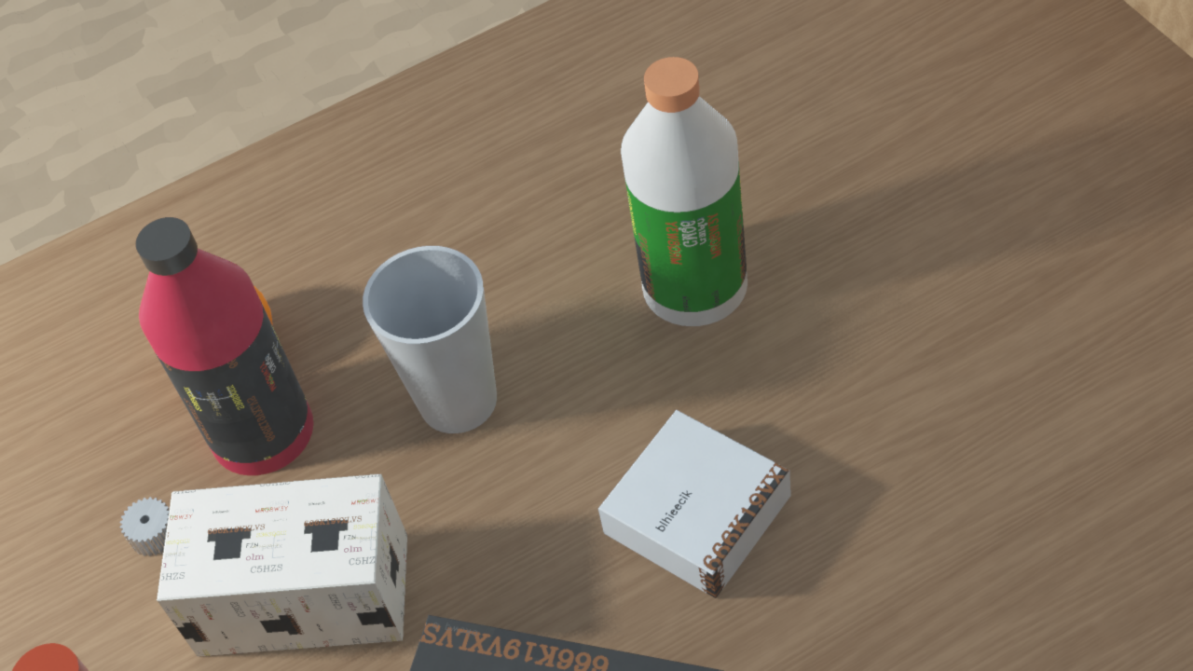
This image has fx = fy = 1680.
| foreground pick, the cup near x=430, y=308 vs pixel x=200, y=109 | The cup near x=430, y=308 |
| viewer distance to the gear near x=146, y=526 | 1000 mm |
| the box near x=284, y=566 camera depth | 911 mm |
| pixel x=304, y=206 to the cup near x=430, y=308 dist | 190 mm |
| pixel x=258, y=448 camera range | 1011 mm |
